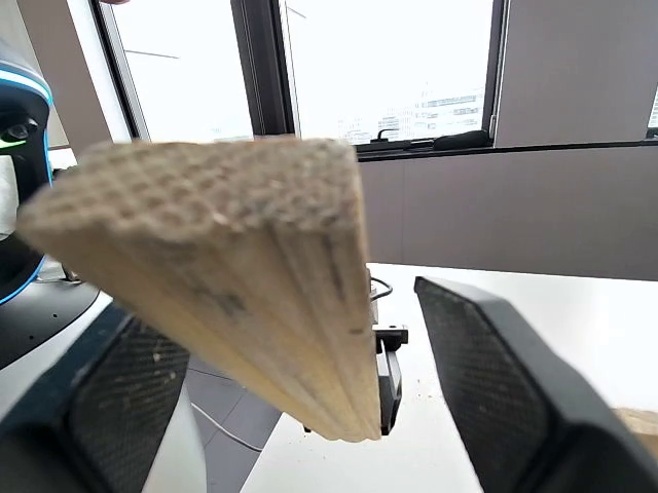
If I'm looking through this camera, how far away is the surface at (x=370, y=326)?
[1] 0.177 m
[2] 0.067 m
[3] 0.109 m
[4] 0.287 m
[2] 0.067 m
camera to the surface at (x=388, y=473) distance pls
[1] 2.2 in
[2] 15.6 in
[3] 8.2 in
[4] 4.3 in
[2] 15.6 in
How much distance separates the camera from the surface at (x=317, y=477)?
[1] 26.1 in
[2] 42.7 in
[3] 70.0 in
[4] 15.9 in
[4] 15.9 in
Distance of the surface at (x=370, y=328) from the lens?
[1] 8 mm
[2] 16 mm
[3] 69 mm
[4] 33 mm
[3] 69 mm
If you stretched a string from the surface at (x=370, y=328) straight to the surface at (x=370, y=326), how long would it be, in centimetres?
0.2 cm
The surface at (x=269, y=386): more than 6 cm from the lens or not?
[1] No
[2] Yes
[2] Yes
